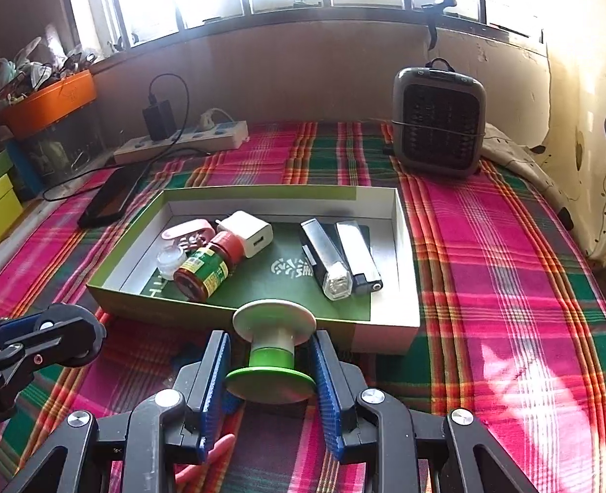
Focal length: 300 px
Distance from point (147, 380) to point (321, 441), in mm? 122
What's the straight distance from point (391, 331) over to point (167, 46), in mm? 608
which one closer to camera, point (321, 441) or point (167, 46)? point (321, 441)
Along the viewing direction, how far away is point (53, 423), in mm? 135
how far away is point (391, 331) from the camera in this shot
Answer in mm. 163
Please compare point (10, 282) and point (26, 132) and say which is nearer to the camera. point (10, 282)
